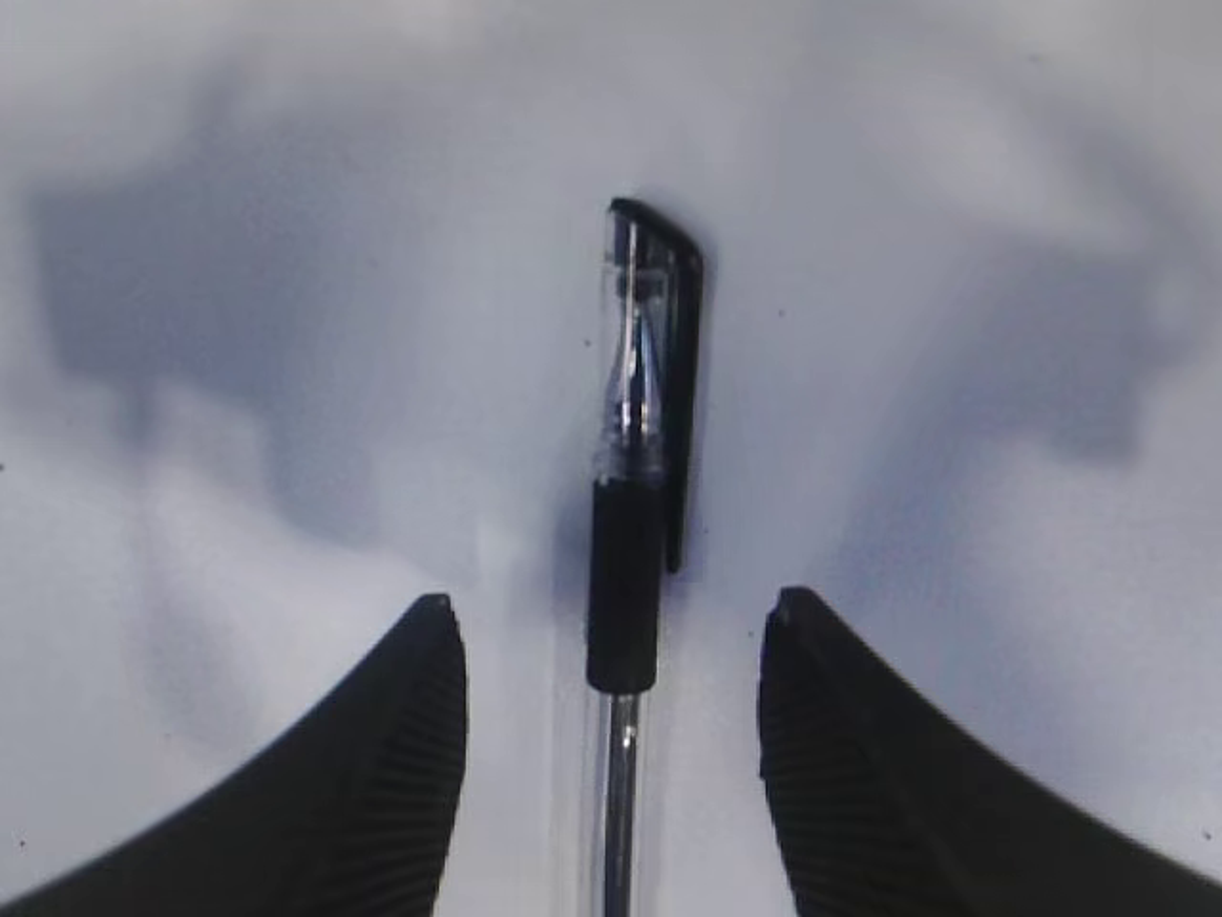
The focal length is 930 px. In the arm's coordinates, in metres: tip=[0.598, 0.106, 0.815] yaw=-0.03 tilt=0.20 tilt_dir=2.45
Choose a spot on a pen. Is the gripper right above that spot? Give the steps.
Pen: at (629, 535)
Where the gripper would land: (615, 584)
Offset right in the picture ≈ 0.002 m
Offset up in the picture ≈ 0.007 m
Picture right, in the arm's axes = (cos(yaw), sin(yaw)) = (cos(-0.03), sin(-0.03)) = (1.000, -0.030)
Picture up, in the arm's axes = (-sin(yaw), cos(yaw)) = (0.030, 1.000)
Move = offset right × picture right + offset up × picture up = 0.002 × (1.000, -0.030) + 0.007 × (0.030, 1.000) = (0.002, 0.007) m
Target = tip + move = (0.598, 0.106) + (0.002, 0.007) = (0.600, 0.113) m
Length of the move = √(0.002² + 0.007²) = 0.007 m
Lined up (within 0.02 m)? 0.007 < 0.02, so yes
